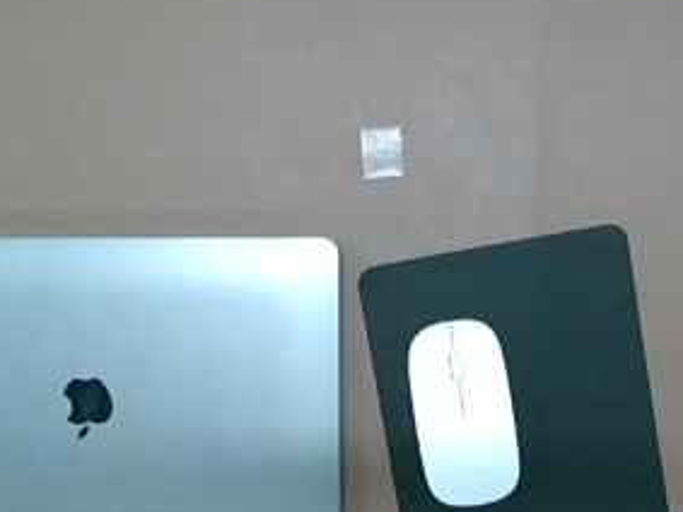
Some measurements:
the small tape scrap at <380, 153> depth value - 564 mm.
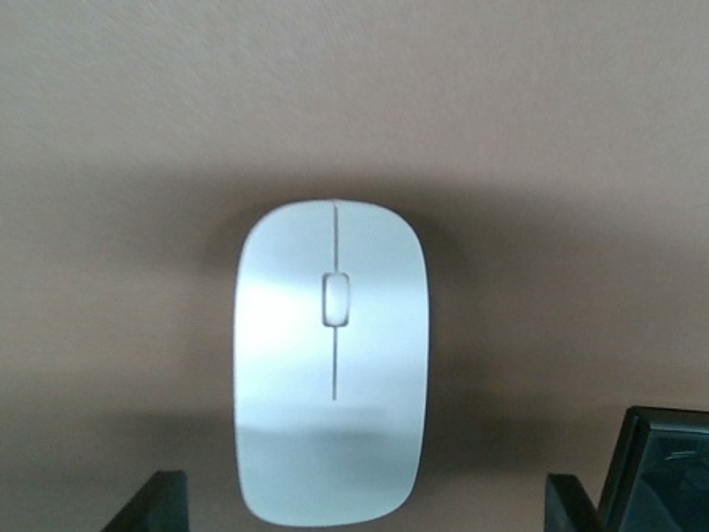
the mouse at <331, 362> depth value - 174 mm.
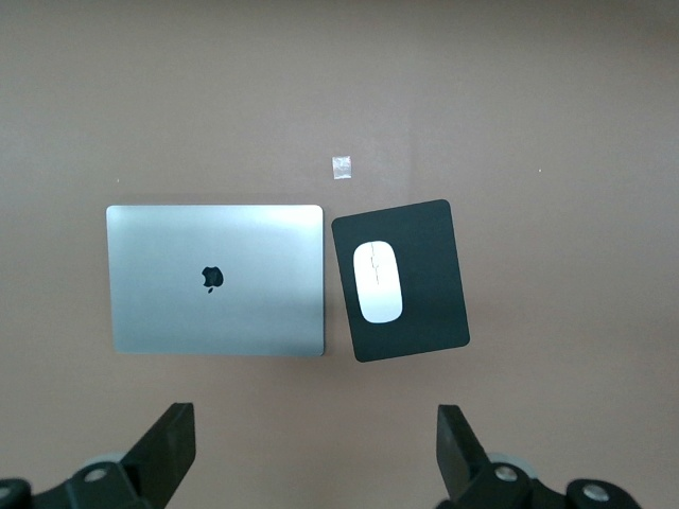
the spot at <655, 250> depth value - 547 mm.
